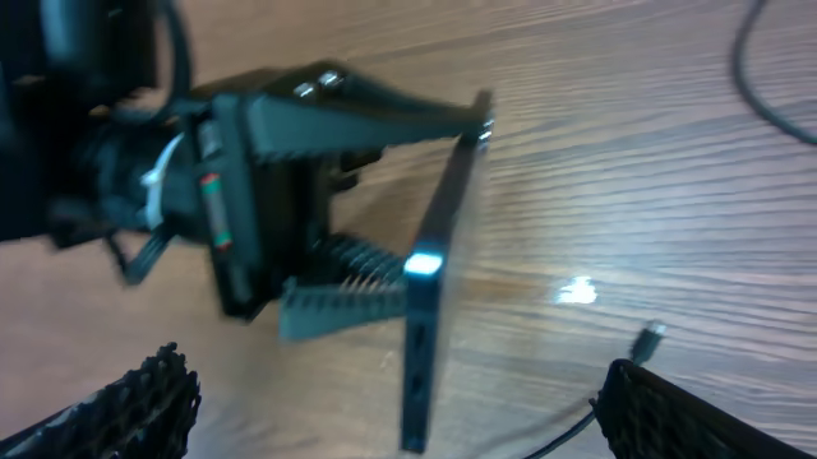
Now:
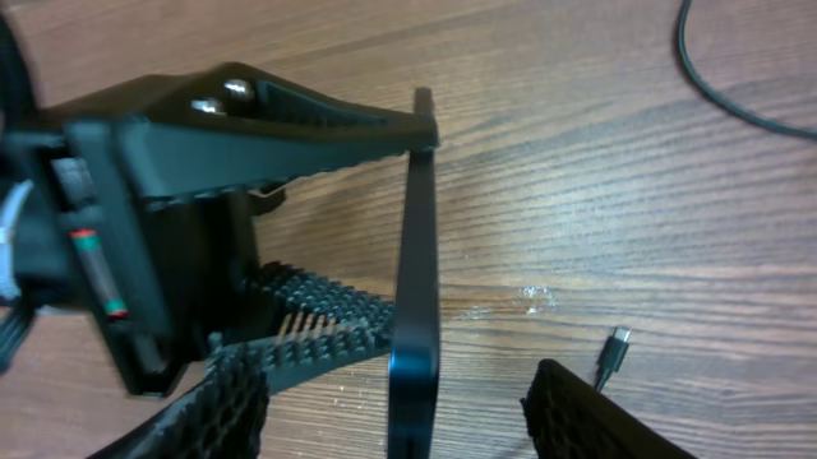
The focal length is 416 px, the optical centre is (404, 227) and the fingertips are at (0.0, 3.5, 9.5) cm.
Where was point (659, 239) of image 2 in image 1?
[701, 243]
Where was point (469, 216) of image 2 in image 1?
[520, 209]
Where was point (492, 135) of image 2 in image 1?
[548, 137]
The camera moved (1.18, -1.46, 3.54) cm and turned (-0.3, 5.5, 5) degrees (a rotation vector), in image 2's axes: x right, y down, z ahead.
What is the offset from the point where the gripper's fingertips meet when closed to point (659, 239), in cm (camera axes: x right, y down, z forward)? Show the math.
Match in image 1: (701, 243)
Lens distortion: small
Corrected for the turn = (701, 243) rotated by (0.3, -5.5, -5) degrees = (645, 217)
Disparity in y = 217 - 239 = -22 px
Pixels from centre = 217 - 227 = -10 px
Depth = (focal length * move down - pixels from centre * move ahead) / disparity = (416 * (-1.46) - (-10) * 3.54) / (-22) = (-607.36 - (-35.4)) / (-22) = -571.96 / (-22) = 26.0 cm
Right of the camera ~ 16.1 cm
Down from the camera ~ 0.7 cm
From the fingertips = (right, down, depth) - fingertips = (16.1, 0.7, 26.0) - (0.0, 3.5, 9.5) = (16.1, -2.8, 16.5) cm
Between the fingers? no
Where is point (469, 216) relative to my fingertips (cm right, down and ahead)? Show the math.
Match in image 1: (520, 209)
Lens distortion: small
Corrected for the turn = (520, 209) rotated by (0.3, -5.5, -5) degrees = (476, 199)
Disparity in y = 199 - 216 = -17 px
Pixels from centre = 199 - 227 = -28 px
Depth = (focal length * move down - pixels from centre * move ahead) / disparity = (416 * (-1.46) - (-28) * 3.54) / (-17) = (-607.36 - (-99.12)) / (-17) = -508.24 / (-17) = 29.9 cm
Right of the camera = (x - centre x) * depth / focal length = (469 - 404) * 29.9 / 416 = 4.7 cm
Down from the camera = (y - centre y) * depth / focal length = (216 - 227) * 29.9 / 416 = -0.8 cm
From the fingertips = (right, down, depth) - fingertips = (4.7, -0.8, 29.9) - (0.0, 3.5, 9.5) = (4.7, -4.3, 20.4) cm
Between the fingers? no
